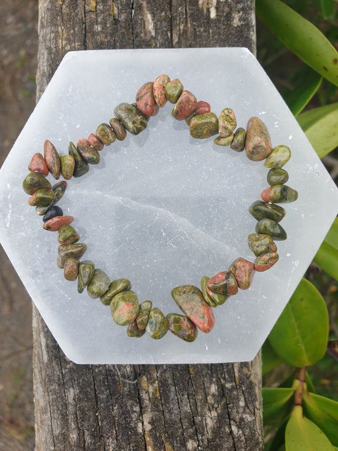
Width-wise, the crystal chip bracelet seen at (181, 294) comes in at 6 centimeters.
The estimated distance from the crystal chip bracelet seen at (181, 294) to the dark stone bead seen at (78, 162) is 4 centimeters.
In the real world, the longest dimension of the pink stone chip seen at (52, 159) is about 1 centimeter.
